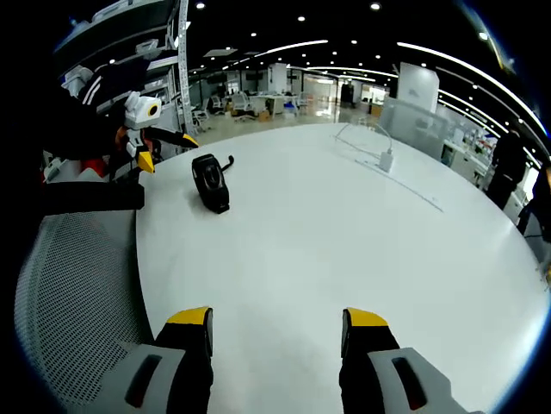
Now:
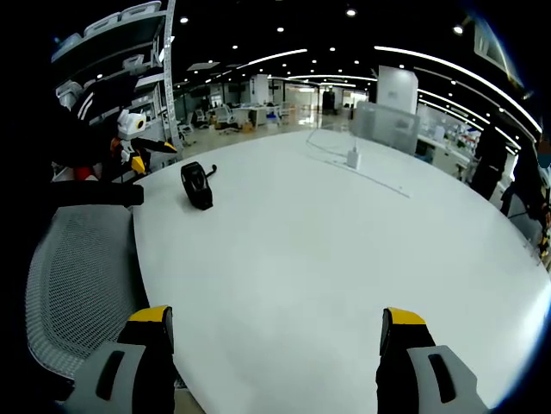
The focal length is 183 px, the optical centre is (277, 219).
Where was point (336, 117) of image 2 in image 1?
[354, 111]
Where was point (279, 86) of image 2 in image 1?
[297, 76]
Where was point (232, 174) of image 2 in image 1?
[251, 169]
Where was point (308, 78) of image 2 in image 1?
[327, 70]
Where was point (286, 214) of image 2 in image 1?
[315, 225]
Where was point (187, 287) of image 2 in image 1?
hidden
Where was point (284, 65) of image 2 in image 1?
[303, 55]
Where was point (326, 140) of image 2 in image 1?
[355, 136]
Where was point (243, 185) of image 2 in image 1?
[264, 183]
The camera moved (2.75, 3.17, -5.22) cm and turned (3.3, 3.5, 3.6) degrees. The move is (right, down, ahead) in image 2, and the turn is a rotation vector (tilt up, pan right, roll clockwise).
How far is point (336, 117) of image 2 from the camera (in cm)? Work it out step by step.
Match in image 1: (354, 111)
Lens distortion: too large to triangulate
Depth ≈ 456.7 cm
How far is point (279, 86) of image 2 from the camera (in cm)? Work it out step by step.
Match in image 1: (297, 76)
Lens distortion: too large to triangulate
Depth ≈ 477.9 cm
